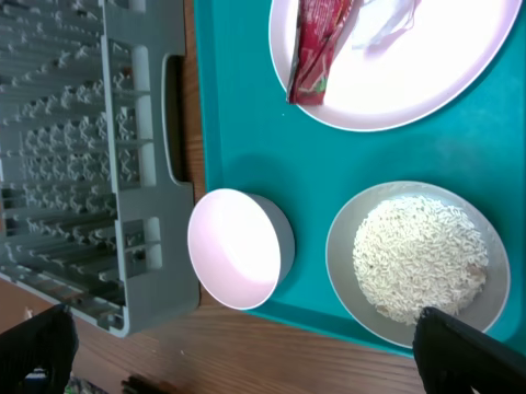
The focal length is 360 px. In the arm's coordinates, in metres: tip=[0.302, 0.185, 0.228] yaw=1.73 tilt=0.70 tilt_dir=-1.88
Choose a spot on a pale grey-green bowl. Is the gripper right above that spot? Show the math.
Pale grey-green bowl: pixel (481, 312)
Going straight down, the gripper lands at: (420, 209)
Offset right in the picture ≈ 0.046 m
Offset up in the picture ≈ -0.063 m
Picture right, in the arm's axes = (cos(yaw), sin(yaw)) = (cos(1.73), sin(1.73)) = (-0.159, 0.987)
Picture up, in the arm's axes = (-sin(yaw), cos(yaw)) = (-0.987, -0.159)
Move = offset right × picture right + offset up × picture up = 0.046 × (-0.159, 0.987) + (-0.063) × (-0.987, -0.159) = (0.055, 0.055) m
Target = tip + move = (0.302, 0.185) + (0.055, 0.055) = (0.357, 0.240) m
Distance to move = √(0.055² + 0.055²) = 0.078 m
Lined up (within 0.02 m)? 0.078 ≥ 0.02, so no
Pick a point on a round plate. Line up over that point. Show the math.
Round plate: pixel (396, 80)
Going straight down, the gripper lands at: (420, 209)
Offset right in the picture ≈ -0.024 m
Offset up in the picture ≈ 0.100 m
Picture right, in the arm's axes = (cos(yaw), sin(yaw)) = (cos(1.73), sin(1.73)) = (-0.159, 0.987)
Picture up, in the arm's axes = (-sin(yaw), cos(yaw)) = (-0.987, -0.159)
Move = offset right × picture right + offset up × picture up = -0.024 × (-0.159, 0.987) + 0.100 × (-0.987, -0.159) = (-0.095, -0.040) m
Target = tip + move = (0.302, 0.185) + (-0.095, -0.040) = (0.207, 0.145) m
Distance to move = √((-0.095)² + (-0.040)²) = 0.103 m
Lined up before moving (within 0.02 m)? 0.103 ≥ 0.02, so no
